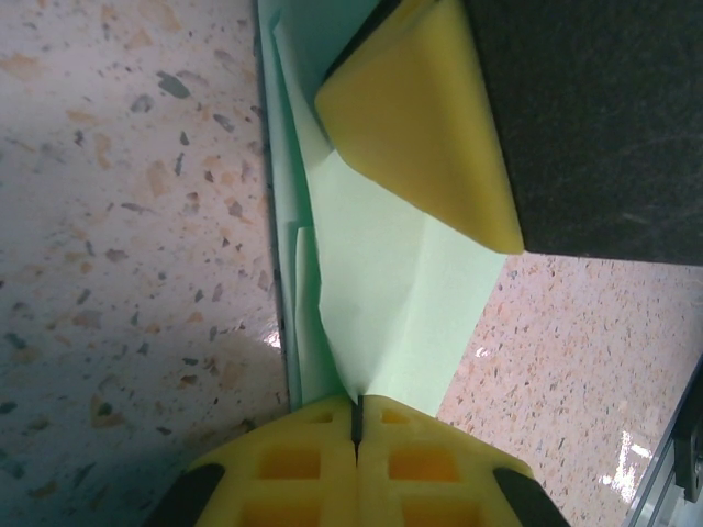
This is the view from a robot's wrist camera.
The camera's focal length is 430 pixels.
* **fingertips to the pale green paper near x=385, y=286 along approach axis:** 18 mm
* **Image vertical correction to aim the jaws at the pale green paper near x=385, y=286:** up
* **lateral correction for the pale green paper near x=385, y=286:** 6 mm right
